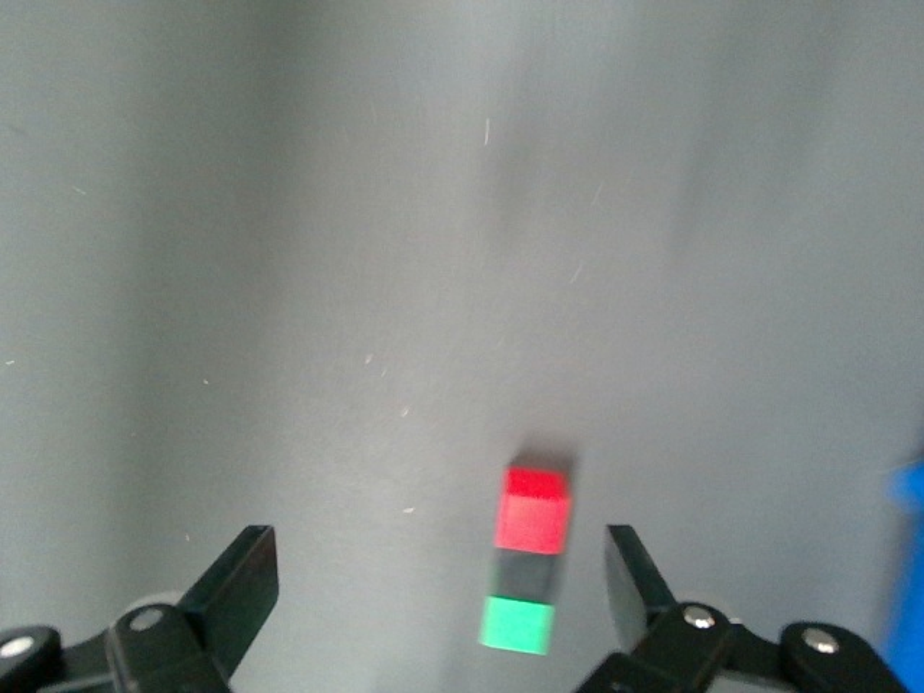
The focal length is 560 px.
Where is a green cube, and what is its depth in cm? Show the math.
Position in the image: (514, 624)
Edge pixels: (482, 620), (551, 630)
Size in pixels = √((551 - 482)² + (630 - 620)²) = 70 px
Actual size ≈ 4.5 cm
Depth = focal length · actual size / size in pixels = 560 · 4.5 / 70 = 36.0 cm
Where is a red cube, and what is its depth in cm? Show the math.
Position in the image: (534, 498)
Edge pixels: (529, 550), (539, 470)
Size in pixels = √((539 - 529)² + (550 - 470)²) = 81 px
Actual size ≈ 4.8 cm
Depth = focal length · actual size / size in pixels = 560 · 4.8 / 81 = 33.2 cm
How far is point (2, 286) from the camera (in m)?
0.347
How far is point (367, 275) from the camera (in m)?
0.332
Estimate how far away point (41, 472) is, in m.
0.372
